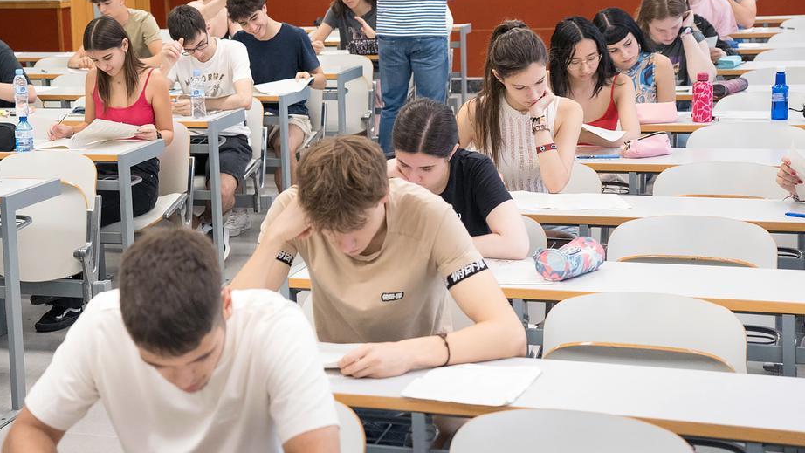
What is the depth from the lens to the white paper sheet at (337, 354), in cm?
235.5
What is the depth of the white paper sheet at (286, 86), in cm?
627.7
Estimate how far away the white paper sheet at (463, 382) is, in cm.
218.9
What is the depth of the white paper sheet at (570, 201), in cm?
370.3
